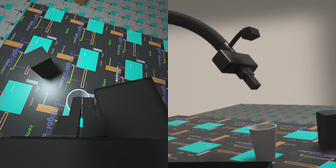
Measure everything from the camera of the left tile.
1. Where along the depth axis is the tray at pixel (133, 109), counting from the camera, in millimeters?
It's roughly 336 millimeters from the lens.
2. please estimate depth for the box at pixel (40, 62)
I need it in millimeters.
Looks like 246 millimeters.
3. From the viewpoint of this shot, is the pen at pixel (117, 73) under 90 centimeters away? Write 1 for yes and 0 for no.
1
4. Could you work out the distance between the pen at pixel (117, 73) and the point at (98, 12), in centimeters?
I'd say 177.1 centimeters.
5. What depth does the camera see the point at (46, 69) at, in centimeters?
Somewhere near 29.2 centimeters.
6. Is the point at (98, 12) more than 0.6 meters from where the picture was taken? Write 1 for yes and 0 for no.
1
